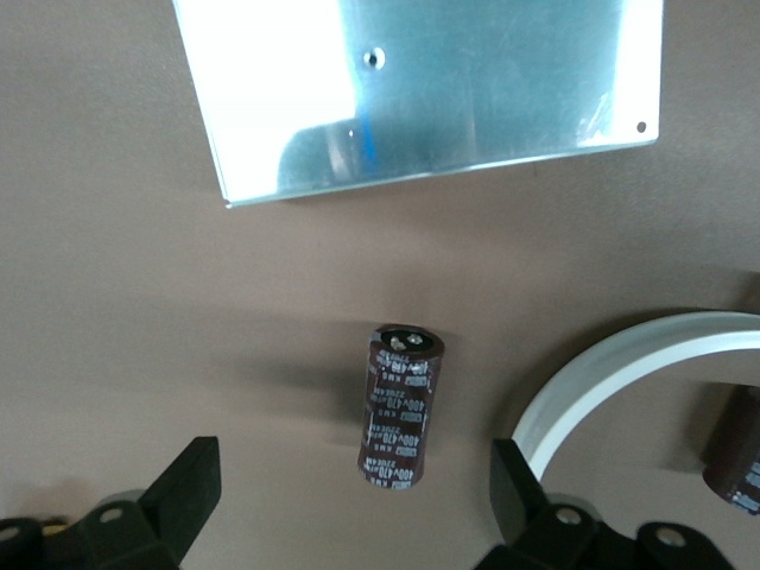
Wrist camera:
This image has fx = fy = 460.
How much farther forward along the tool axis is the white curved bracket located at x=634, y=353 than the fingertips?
Around 0.017 meters.
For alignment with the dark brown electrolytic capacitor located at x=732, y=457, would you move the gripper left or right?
Right.
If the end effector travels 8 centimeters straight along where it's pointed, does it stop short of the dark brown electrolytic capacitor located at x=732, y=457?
No.
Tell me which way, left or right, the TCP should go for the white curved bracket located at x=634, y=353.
Right.
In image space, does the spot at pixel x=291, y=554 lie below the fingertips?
Yes.
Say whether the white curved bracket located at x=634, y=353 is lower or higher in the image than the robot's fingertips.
Higher.
